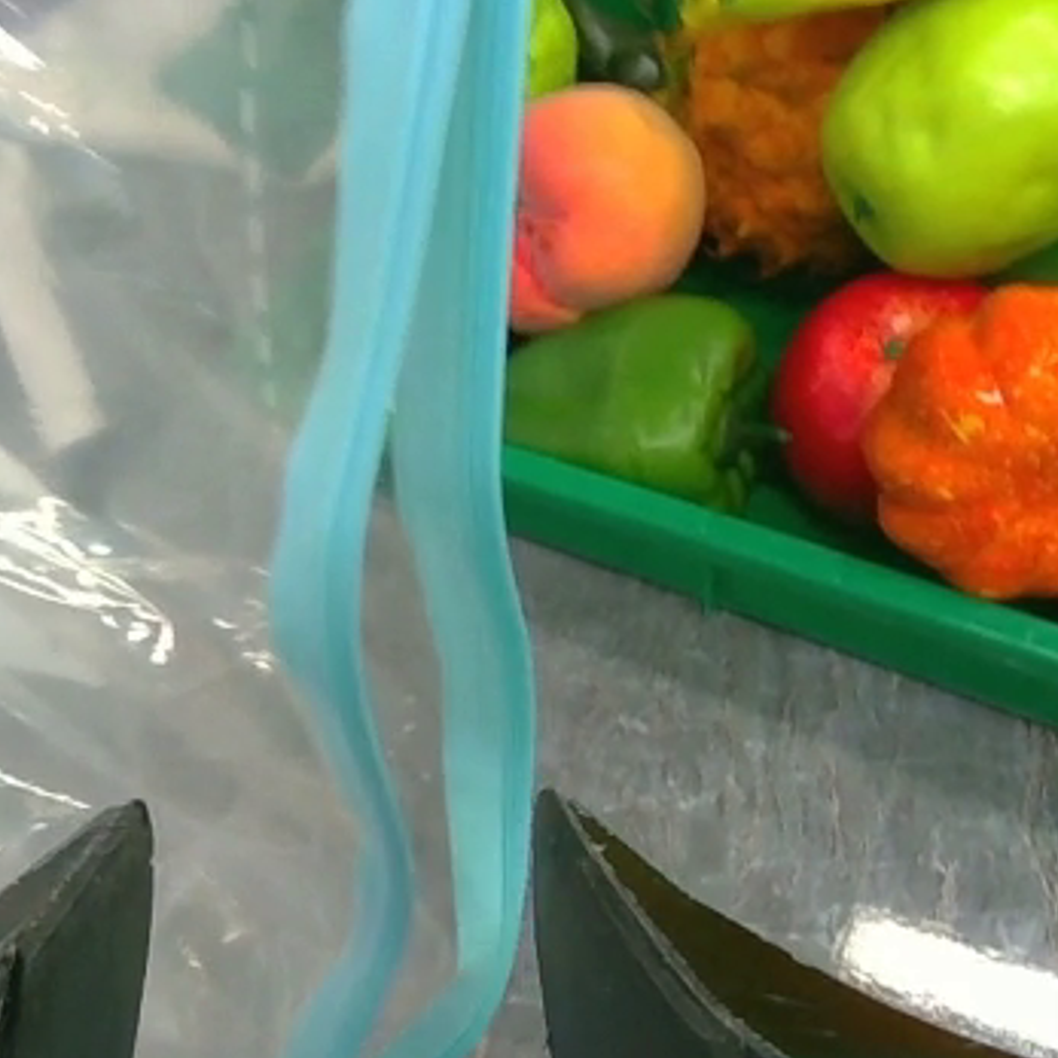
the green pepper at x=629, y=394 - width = 7.7 cm
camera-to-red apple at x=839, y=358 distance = 35.6 cm
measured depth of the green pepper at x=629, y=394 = 37.1 cm
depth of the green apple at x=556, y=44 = 40.4 cm
